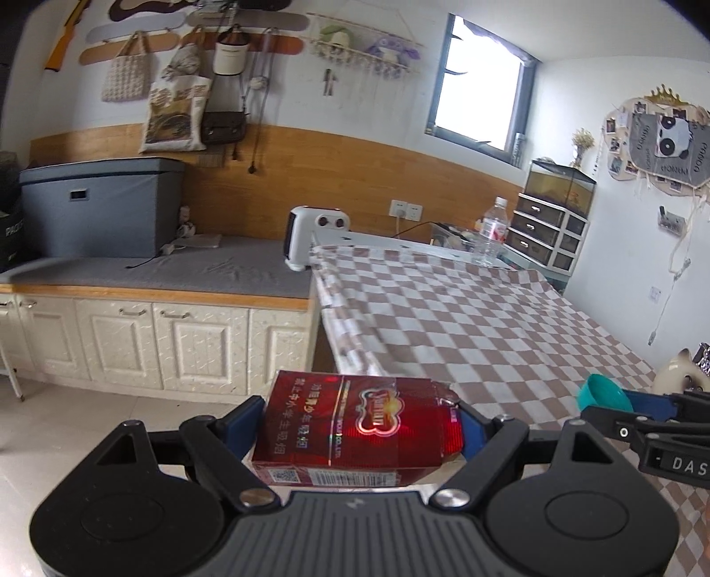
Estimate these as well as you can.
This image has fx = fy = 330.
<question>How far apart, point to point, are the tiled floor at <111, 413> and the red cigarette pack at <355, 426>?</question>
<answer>About 1.392 metres</answer>
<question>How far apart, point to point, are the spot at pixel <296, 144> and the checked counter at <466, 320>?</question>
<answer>About 1.243 metres</answer>
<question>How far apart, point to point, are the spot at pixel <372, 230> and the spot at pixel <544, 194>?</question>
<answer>About 0.897 metres</answer>
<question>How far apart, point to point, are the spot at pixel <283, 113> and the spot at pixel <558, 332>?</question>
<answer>About 1.417 metres</answer>
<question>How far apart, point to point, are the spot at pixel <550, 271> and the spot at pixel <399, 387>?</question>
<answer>About 1.518 metres</answer>
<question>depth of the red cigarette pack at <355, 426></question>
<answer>About 0.118 metres</answer>
